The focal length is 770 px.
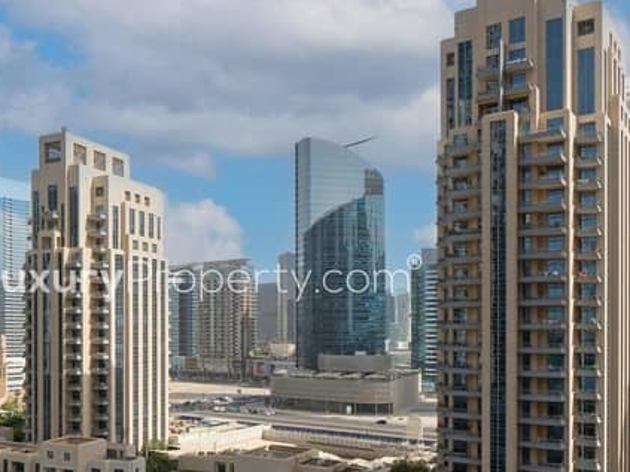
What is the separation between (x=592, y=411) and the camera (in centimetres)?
6963

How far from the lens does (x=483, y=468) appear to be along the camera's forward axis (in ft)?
232

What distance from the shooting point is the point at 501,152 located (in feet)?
238

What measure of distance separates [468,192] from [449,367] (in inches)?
640

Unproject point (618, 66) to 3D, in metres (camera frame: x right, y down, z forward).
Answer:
(29.56, -16.69, 83.31)

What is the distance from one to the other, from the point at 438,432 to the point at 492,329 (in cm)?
1117

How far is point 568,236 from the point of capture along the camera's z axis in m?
70.5

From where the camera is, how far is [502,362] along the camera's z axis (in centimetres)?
7077

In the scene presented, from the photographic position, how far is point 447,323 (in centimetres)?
7448

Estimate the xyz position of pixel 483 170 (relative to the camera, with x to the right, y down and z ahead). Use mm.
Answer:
(14647, -5735, 72776)

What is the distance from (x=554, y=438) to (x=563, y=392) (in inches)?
165

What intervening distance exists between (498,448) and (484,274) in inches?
610

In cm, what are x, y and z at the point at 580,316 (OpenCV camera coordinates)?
(2259, 720, 7106)

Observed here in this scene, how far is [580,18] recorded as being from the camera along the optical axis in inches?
2948

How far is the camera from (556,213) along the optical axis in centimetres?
7150

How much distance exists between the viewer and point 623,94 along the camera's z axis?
83419 mm

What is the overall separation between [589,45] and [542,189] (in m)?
14.0

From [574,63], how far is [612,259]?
19.3 metres
